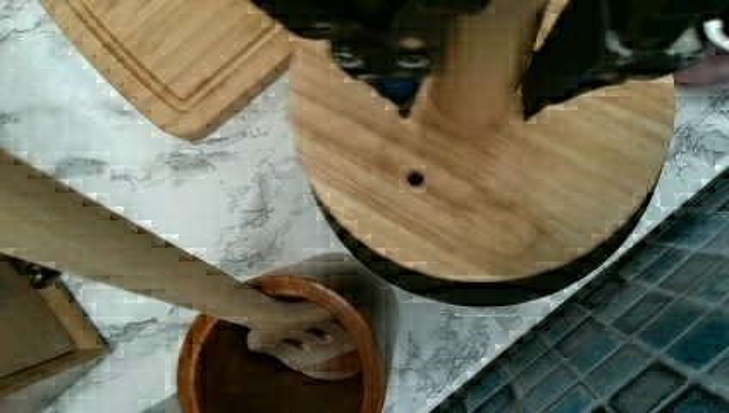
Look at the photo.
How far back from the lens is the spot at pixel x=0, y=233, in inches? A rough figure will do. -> 4 in
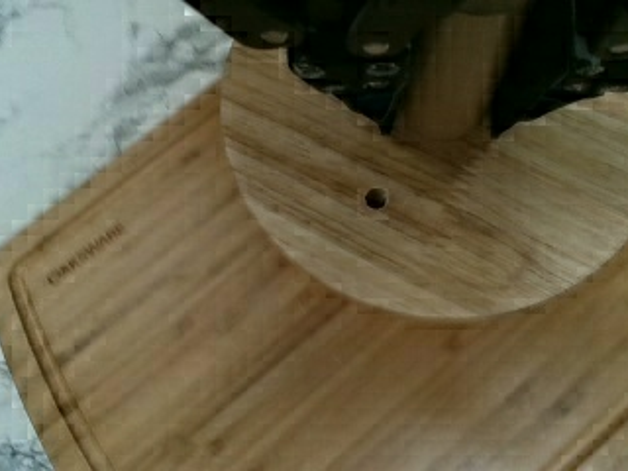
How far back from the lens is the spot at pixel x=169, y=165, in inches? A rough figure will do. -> 14 in
